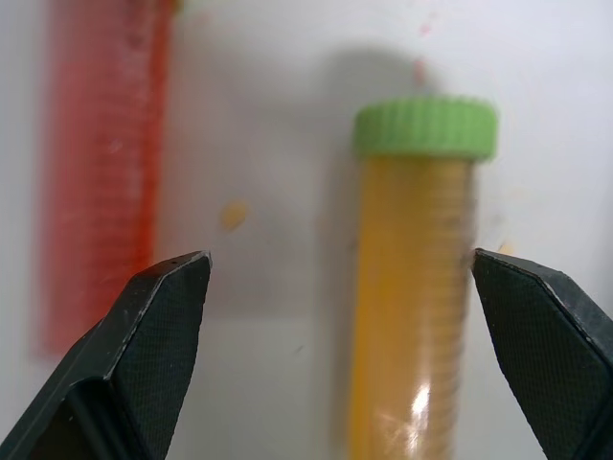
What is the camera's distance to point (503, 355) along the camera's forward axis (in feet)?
0.280

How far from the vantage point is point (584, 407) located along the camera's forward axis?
6.1 cm

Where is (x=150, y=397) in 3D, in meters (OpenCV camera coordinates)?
(-0.027, 0.029, 0.066)

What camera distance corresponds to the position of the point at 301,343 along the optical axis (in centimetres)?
11.4

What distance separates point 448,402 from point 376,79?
93 mm

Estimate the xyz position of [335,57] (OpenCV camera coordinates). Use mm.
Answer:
(9, -51, 110)

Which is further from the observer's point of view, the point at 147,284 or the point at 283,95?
the point at 283,95

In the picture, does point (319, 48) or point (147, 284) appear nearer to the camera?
point (147, 284)

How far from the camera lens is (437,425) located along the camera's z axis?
0.325 ft

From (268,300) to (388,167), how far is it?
5.2 cm

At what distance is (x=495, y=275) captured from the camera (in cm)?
8.9

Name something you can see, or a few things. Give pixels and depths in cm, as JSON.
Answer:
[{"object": "green cap", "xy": [425, 129], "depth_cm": 8.7}]

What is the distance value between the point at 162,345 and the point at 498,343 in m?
0.074

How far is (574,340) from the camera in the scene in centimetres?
6.3

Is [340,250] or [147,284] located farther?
[340,250]

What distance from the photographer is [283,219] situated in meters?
0.112

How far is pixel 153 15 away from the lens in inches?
4.08
